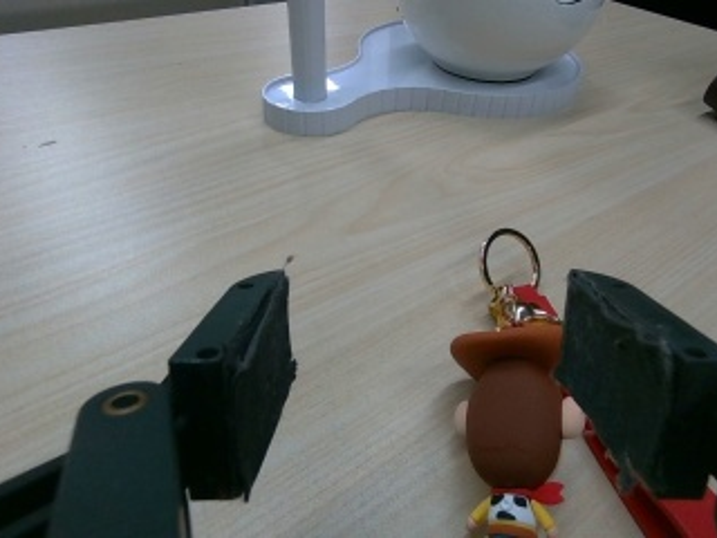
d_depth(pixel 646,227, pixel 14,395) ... 7.3 centimeters.
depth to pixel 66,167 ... 25.3 centimeters.
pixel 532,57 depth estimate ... 28.9 centimeters.
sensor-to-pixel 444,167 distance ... 26.5 centimeters.
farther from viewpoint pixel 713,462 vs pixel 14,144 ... Pixel 14,144.
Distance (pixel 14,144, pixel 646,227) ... 32.8 centimeters.
